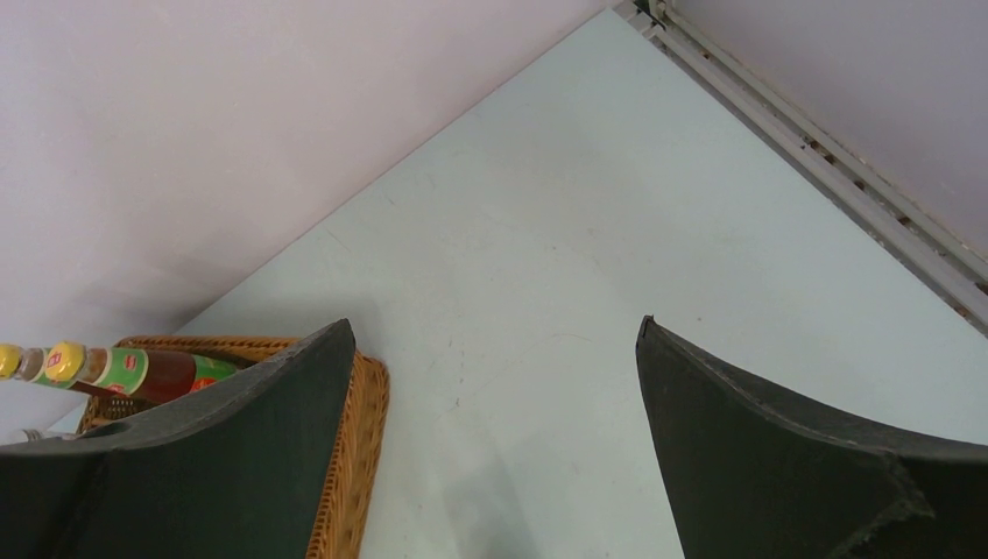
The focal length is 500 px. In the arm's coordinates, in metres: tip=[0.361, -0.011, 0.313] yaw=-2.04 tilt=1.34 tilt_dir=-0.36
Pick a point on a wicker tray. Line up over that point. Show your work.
Wicker tray: at (340, 517)
Where the gripper would land: (647, 441)
Offset right in the picture ~ -0.248 m
Offset up in the picture ~ -0.056 m
Picture right, in the arm's axes = (cos(yaw), sin(yaw)) = (cos(-2.04), sin(-2.04)) = (-0.452, -0.892)
Picture up, in the arm's axes = (-sin(yaw), cos(yaw)) = (0.892, -0.452)
Move = offset right * picture right + offset up * picture up = -0.248 * (-0.452, -0.892) + (-0.056) * (0.892, -0.452) = (0.062, 0.247) m
Goal = tip + move = (0.361, -0.011) + (0.062, 0.247) = (0.423, 0.236) m
Length of the move = sqrt(0.062**2 + 0.247**2) = 0.255 m
Lined up to begin with (within 0.02 m)? 0.255 >= 0.02, so no
